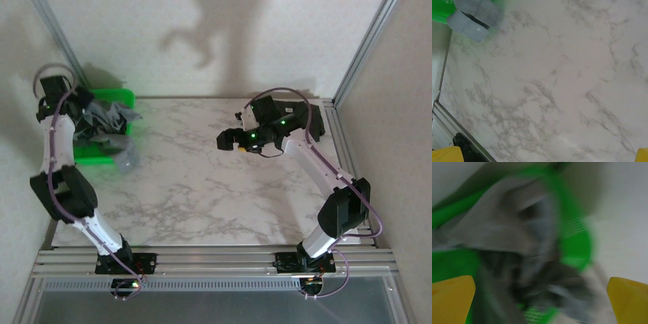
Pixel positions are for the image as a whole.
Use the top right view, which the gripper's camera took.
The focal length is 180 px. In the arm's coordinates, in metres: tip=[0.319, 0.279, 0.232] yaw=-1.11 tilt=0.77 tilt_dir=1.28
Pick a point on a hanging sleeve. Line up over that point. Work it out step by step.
Hanging sleeve: pixel (471, 10)
Where the gripper would land: (631, 119)
Error right in the picture ≈ -0.307 m
Error up in the picture ≈ 0.228 m
Picture right, in the arm's axes = (cos(yaw), sin(yaw)) = (cos(-1.11), sin(-1.11)) = (0.445, -0.896)
Picture up, in the arm's axes = (-sin(yaw), cos(yaw)) = (0.896, 0.445)
Move = error right × picture right + error up × picture up = -0.307 × (0.445, -0.896) + 0.228 × (0.896, 0.445) = (0.068, 0.377) m
Goal = tip + move = (0.319, 0.279) + (0.068, 0.377) = (0.387, 0.656) m
Length of the move = √(0.068² + 0.377²) = 0.383 m
Lined up before the move (within 0.02 m)? 0.383 ≥ 0.02, so no
